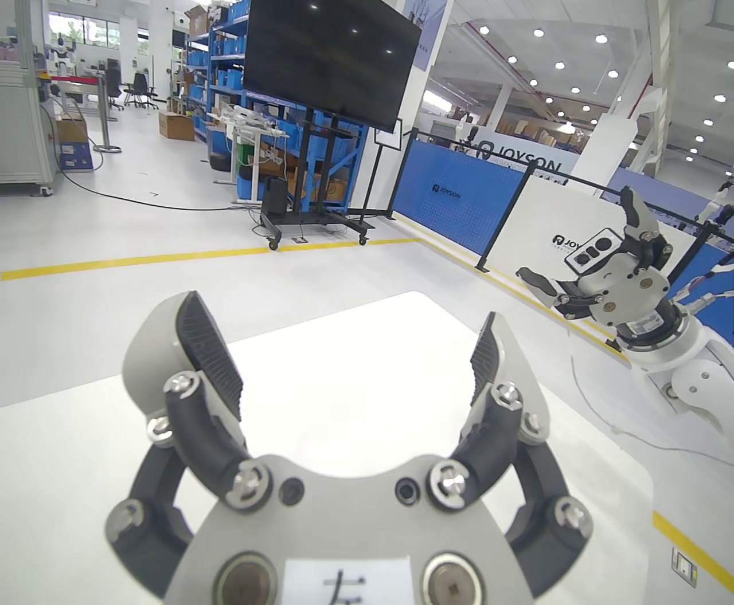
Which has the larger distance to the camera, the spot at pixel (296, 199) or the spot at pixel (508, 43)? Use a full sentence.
Checking the spot at pixel (296, 199) against the spot at pixel (508, 43), the farther from the camera turns out to be the spot at pixel (508, 43).
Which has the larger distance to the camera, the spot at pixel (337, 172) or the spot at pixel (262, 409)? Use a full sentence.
Checking the spot at pixel (337, 172) against the spot at pixel (262, 409), the farther from the camera turns out to be the spot at pixel (337, 172).
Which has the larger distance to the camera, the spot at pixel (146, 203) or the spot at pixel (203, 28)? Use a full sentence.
Checking the spot at pixel (146, 203) against the spot at pixel (203, 28), the farther from the camera turns out to be the spot at pixel (203, 28).
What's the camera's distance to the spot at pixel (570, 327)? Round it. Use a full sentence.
Looking through the camera, the spot at pixel (570, 327) is about 2.4 m away.
